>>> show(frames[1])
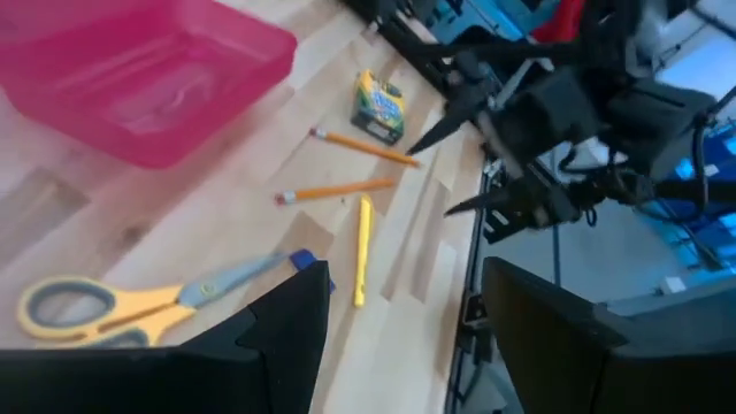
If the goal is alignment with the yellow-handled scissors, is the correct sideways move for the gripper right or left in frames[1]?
Left
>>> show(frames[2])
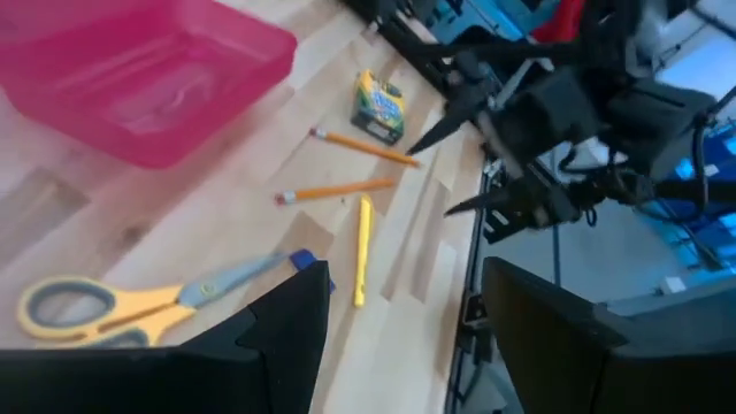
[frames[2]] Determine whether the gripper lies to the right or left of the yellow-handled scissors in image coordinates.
Right
